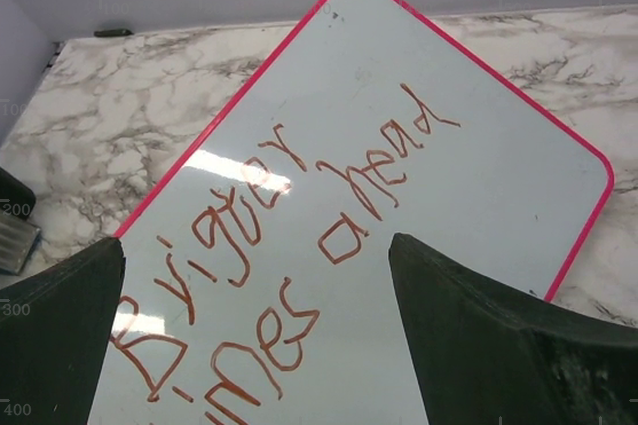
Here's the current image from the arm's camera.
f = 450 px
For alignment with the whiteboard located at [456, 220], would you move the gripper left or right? right
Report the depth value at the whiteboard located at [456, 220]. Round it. around 14 inches
